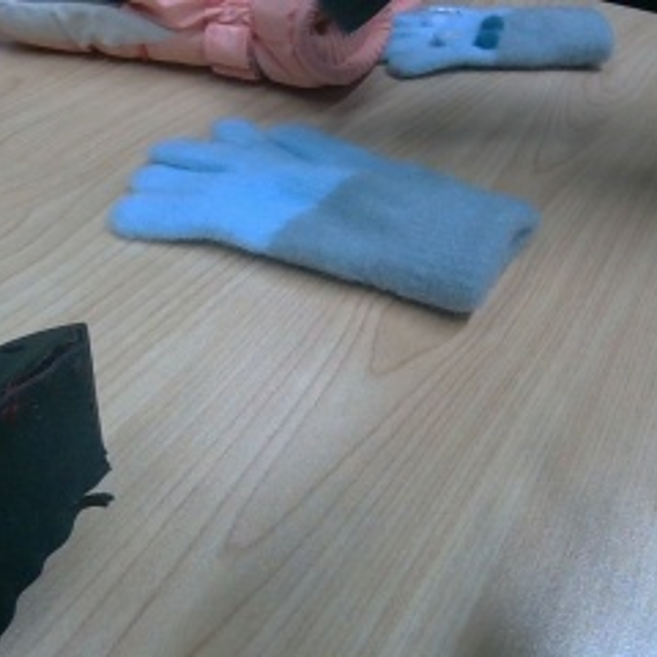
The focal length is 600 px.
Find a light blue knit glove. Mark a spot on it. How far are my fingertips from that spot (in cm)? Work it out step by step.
Where the fingertips would meet: pixel (384, 368), depth ≈ 11.4 cm
Light blue knit glove: pixel (444, 36), depth ≈ 30.7 cm
Forward = object depth − fingertip depth = 30.7 − 11.4 = 19.3 cm
Right of the fingertips ≈ 4.8 cm
Down from the fingertips ≈ -15.9 cm
Straight-line distance = √(forward² + right² + down²) = √(19.3² + 4.8² + (-15.9)²) = 25.5 cm
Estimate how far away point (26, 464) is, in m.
0.073
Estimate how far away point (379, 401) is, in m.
0.153
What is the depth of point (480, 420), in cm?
15.0
